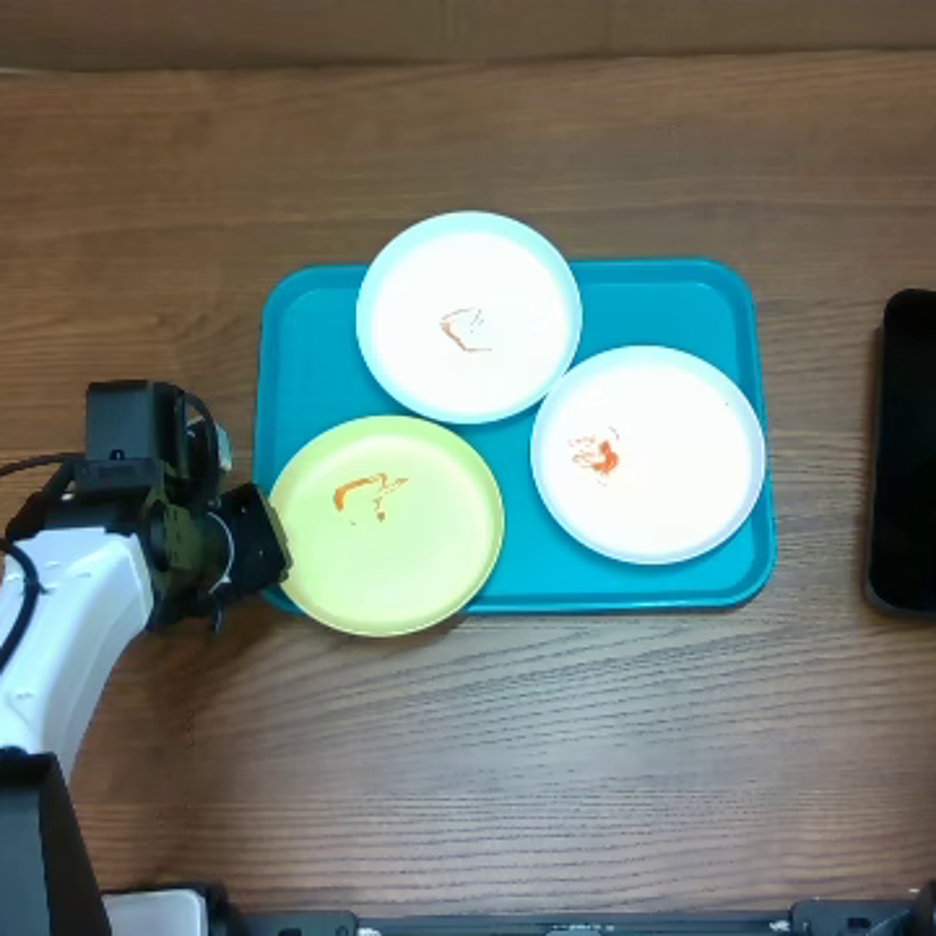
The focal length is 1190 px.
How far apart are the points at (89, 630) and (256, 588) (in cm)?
26.5
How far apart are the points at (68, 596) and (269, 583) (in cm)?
26.3
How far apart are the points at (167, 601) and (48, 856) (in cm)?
38.4
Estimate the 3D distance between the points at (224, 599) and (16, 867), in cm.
37.1
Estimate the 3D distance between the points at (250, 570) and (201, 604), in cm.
4.2
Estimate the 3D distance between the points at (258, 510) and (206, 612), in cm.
7.8
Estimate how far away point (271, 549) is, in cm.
79.1
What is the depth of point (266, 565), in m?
0.79
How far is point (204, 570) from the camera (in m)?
0.75
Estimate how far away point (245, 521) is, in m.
0.80
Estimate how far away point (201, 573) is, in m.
0.74
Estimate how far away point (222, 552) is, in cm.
76.6
